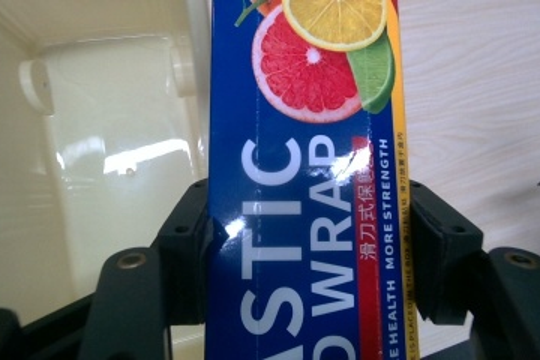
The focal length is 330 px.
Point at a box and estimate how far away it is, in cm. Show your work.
Location: (309, 287)
Edge pixels: (210, 180), (407, 180)
Span in the image = 407 − 210 = 197 px
Real span ≈ 5.1 cm
Distance from the camera = focal length × real span / span in the image = 330 × 5.1 / 197 = 8.5 cm
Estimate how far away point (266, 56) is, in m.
0.087
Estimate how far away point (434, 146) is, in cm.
41.1
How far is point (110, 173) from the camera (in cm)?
32.9
